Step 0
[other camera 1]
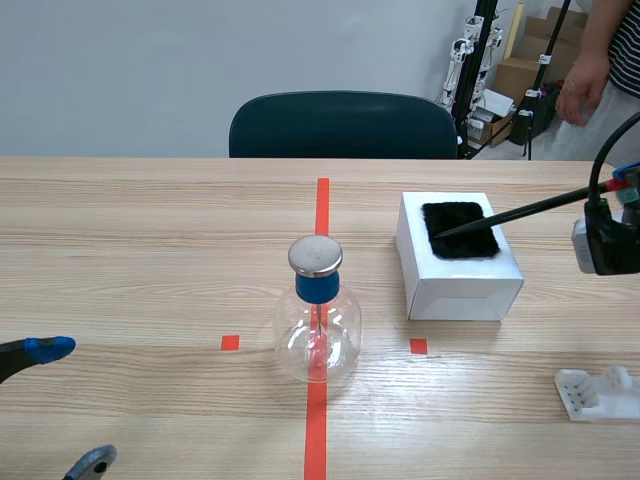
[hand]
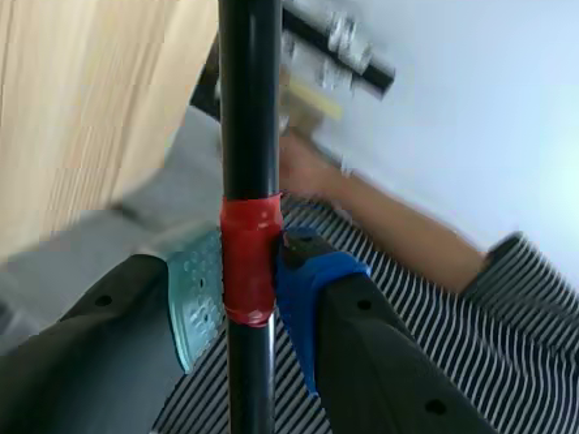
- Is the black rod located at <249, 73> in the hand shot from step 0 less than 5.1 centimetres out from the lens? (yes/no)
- No
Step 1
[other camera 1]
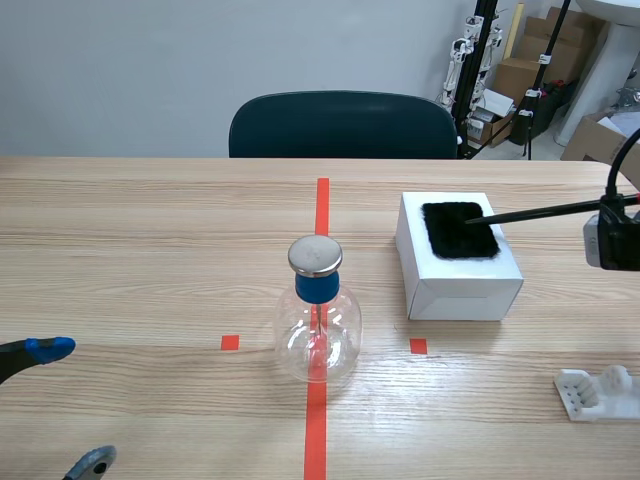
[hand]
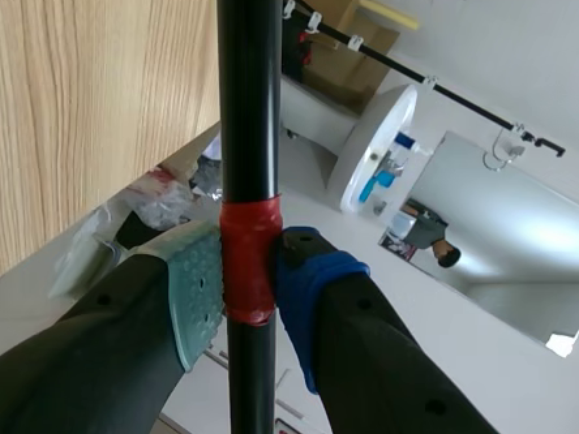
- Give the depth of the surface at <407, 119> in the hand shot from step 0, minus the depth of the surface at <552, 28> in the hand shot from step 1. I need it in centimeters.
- 31.9 centimetres
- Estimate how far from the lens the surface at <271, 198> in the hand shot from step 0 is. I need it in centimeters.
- 11.6 centimetres
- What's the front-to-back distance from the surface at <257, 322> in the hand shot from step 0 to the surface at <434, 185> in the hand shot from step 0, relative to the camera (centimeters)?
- 210.8 centimetres
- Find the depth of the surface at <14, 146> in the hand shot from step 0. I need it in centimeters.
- 29.7 centimetres
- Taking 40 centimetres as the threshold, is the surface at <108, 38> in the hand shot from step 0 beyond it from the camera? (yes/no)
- No
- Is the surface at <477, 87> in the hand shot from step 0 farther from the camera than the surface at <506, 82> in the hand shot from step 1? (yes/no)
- No
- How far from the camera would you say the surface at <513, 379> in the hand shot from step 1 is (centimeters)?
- 213.2 centimetres
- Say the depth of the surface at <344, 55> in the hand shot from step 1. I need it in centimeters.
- 221.7 centimetres
